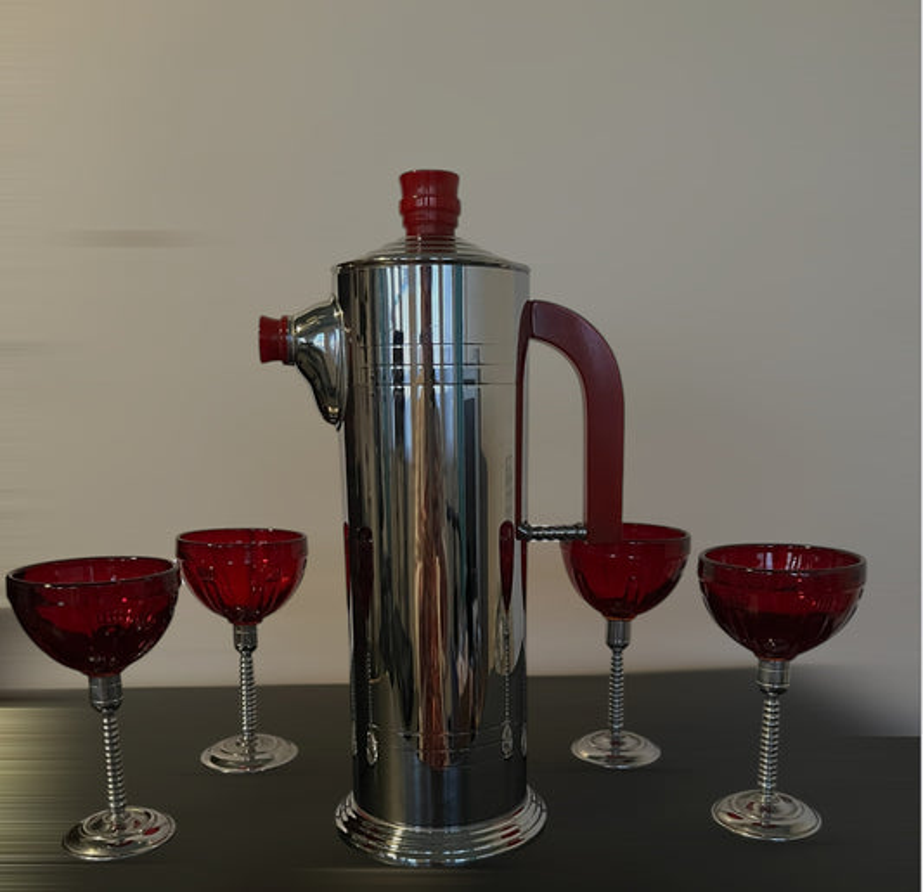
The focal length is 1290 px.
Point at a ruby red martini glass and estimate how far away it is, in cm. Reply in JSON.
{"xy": [101, 648], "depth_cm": 59.0}
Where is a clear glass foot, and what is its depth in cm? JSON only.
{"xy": [118, 833], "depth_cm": 59.4}
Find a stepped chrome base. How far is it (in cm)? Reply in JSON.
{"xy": [440, 839], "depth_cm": 58.4}
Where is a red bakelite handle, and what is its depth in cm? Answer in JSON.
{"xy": [594, 407], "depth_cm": 61.4}
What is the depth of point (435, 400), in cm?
57.0
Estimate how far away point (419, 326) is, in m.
0.565
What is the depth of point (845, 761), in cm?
67.4
